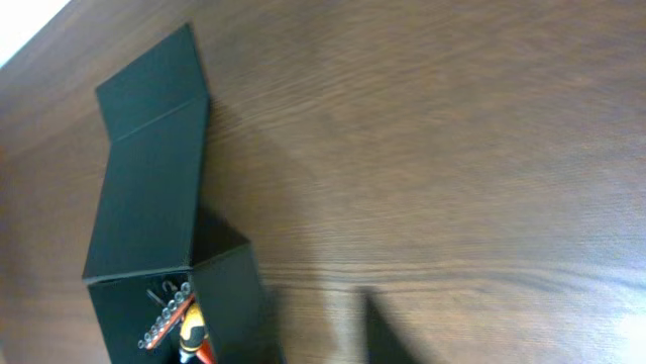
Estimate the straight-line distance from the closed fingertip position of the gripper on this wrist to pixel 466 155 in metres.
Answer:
0.190

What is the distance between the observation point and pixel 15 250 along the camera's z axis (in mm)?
677

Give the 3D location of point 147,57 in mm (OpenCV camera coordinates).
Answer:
(-207, -149, 392)

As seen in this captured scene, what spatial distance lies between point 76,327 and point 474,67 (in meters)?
0.754

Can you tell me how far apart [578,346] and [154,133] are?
0.447m

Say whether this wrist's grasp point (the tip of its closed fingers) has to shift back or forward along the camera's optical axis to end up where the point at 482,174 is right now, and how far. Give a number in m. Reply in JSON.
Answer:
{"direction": "forward", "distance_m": 0.143}

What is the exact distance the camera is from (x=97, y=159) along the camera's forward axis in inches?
18.90

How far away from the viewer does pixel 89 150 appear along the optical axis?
487 millimetres

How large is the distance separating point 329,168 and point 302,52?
0.108 m

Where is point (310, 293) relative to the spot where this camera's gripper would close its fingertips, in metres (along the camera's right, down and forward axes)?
(-0.010, 0.079, 0.235)

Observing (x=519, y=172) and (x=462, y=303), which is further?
(x=462, y=303)

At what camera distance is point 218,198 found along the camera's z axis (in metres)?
0.371

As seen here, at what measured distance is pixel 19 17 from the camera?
1.563 feet

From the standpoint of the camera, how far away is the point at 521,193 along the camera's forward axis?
0.228 metres

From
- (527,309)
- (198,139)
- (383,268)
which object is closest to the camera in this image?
(527,309)

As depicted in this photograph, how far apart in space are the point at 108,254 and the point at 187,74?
222 millimetres

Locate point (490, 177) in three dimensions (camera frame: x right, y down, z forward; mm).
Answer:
(123, -2, 236)

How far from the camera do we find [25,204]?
62.0 centimetres

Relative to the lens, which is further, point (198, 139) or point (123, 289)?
point (123, 289)

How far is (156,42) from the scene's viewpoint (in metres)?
0.385

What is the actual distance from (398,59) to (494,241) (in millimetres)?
156

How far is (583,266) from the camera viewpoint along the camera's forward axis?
21.8 centimetres

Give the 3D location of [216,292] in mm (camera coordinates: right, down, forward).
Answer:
(-97, 105, 306)

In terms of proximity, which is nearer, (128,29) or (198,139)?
(198,139)

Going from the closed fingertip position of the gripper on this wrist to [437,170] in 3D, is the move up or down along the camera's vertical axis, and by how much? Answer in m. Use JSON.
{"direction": "up", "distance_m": 0.043}

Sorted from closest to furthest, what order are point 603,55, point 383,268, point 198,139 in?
point 603,55, point 383,268, point 198,139

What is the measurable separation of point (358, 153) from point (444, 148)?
0.070m
